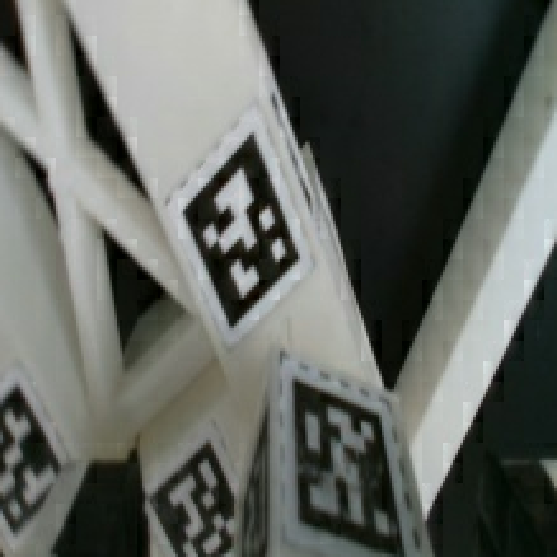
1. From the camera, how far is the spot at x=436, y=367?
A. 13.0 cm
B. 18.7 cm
B
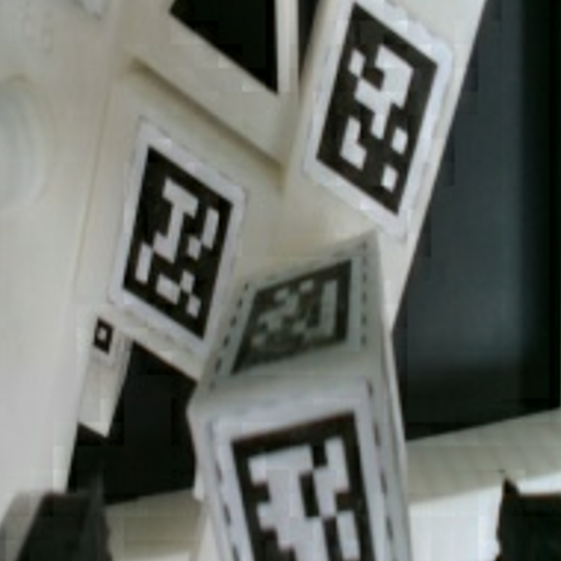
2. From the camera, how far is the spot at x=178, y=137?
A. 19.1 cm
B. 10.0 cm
B
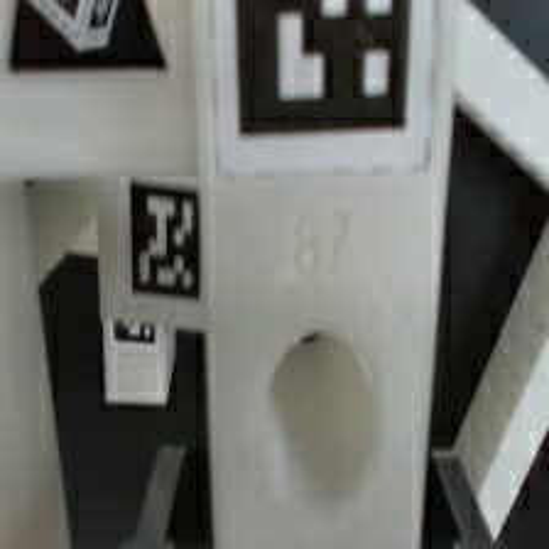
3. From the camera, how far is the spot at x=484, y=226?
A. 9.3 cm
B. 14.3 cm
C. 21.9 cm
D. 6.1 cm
C
